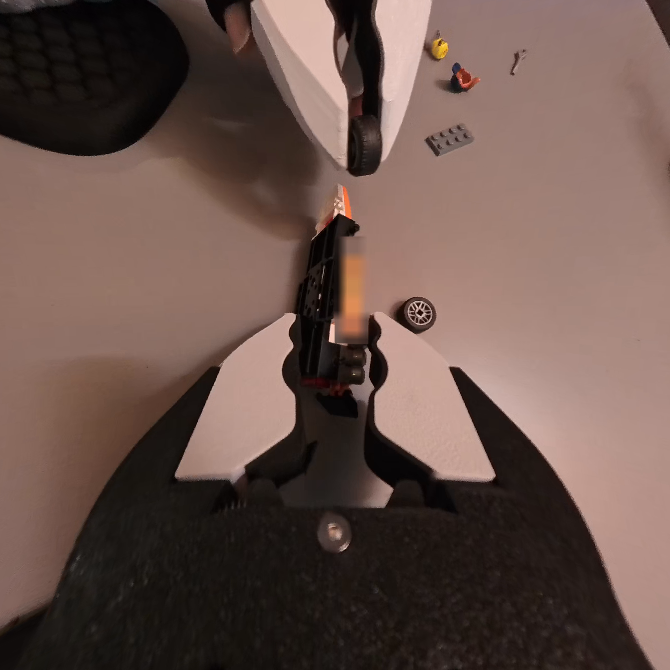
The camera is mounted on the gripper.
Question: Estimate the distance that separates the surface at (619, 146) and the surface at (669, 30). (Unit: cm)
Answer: 17.1 cm

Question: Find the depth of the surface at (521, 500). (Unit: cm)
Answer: 5.8 cm

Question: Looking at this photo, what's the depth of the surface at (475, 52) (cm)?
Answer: 23.3 cm

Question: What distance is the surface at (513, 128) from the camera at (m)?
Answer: 0.216 m

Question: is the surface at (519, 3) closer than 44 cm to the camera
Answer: Yes

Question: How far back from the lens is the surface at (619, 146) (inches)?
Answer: 8.7 in

